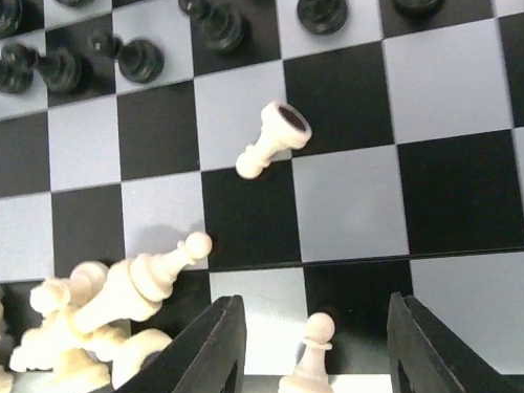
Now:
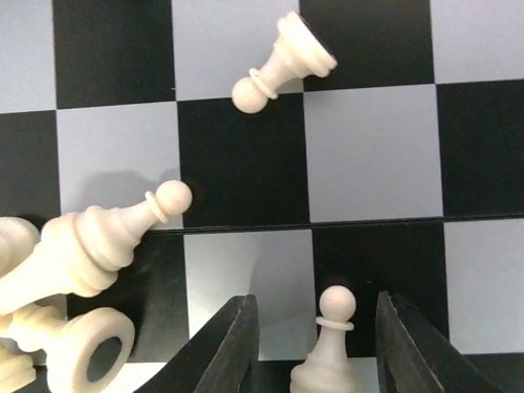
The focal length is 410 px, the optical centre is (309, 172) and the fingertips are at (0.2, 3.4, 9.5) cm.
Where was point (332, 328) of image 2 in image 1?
[315, 347]
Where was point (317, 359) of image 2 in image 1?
[300, 373]
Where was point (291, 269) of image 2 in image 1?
[289, 300]
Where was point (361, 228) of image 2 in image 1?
[341, 266]
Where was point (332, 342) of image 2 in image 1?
[314, 359]
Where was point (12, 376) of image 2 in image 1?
[93, 378]
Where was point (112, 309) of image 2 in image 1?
[158, 330]
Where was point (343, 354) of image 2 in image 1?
[322, 370]
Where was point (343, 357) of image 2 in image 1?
[321, 372]
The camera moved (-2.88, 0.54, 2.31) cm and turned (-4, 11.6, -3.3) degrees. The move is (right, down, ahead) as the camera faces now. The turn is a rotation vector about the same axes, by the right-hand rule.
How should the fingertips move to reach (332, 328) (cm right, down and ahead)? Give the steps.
In image 1: (315, 347)
Lens distortion: small
With the camera's turn undone = (315, 347) rotated by (4, -11.6, 3.3) degrees = (223, 315)
Parallax in x = 223 - 332 = -109 px
Pixels from centre = 223 - 309 = -86 px
Depth = (focal length * move right - pixels from centre * move ahead) / parallax = (410 * (-2.88) - (-86) * 2.31) / (-109) = (-1180.8 - (-198.66)) / (-109) = -982.14 / (-109) = 9.0 cm
Right of the camera = (x - centre x) * depth / focal length = (332 - 309) * 9.0 / 410 = 0.5 cm
Down from the camera = (y - centre y) * depth / focal length = (328 - 172) * 9.0 / 410 = 3.4 cm
From the fingertips = (right, down, depth) - fingertips = (0.5, 3.4, 9.0) - (0.2, 3.4, 9.5) = (0.3, 0.0, -0.5) cm
Between the fingers? yes
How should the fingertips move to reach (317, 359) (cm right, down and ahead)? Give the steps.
In image 1: (300, 373)
Lens distortion: small
With the camera's turn undone = (300, 373) rotated by (4, -11.6, 3.3) degrees = (206, 340)
Parallax in x = 206 - 317 = -111 px
Pixels from centre = 206 - 309 = -103 px
Depth = (focal length * move right - pixels from centre * move ahead) / parallax = (410 * (-2.88) - (-103) * 2.31) / (-111) = (-1180.8 - (-237.93)) / (-111) = -942.87 / (-111) = 8.5 cm
Right of the camera = (x - centre x) * depth / focal length = (317 - 309) * 8.5 / 410 = 0.2 cm
Down from the camera = (y - centre y) * depth / focal length = (359 - 172) * 8.5 / 410 = 3.9 cm
From the fingertips = (right, down, depth) - fingertips = (0.2, 3.9, 8.5) - (0.2, 3.4, 9.5) = (0.0, 0.5, -1.0) cm
Between the fingers? yes
